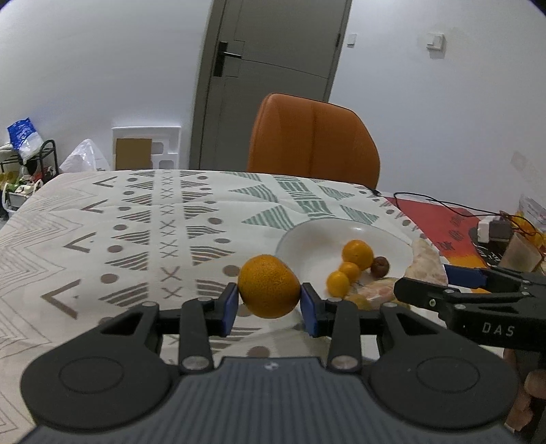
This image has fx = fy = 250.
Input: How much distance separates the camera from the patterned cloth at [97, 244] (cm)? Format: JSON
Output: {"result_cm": 23.9}
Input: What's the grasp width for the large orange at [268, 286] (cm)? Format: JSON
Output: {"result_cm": 3.3}
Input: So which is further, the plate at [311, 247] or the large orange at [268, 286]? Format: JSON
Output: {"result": "plate"}
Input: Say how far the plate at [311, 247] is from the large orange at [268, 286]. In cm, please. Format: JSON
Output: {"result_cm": 15.7}
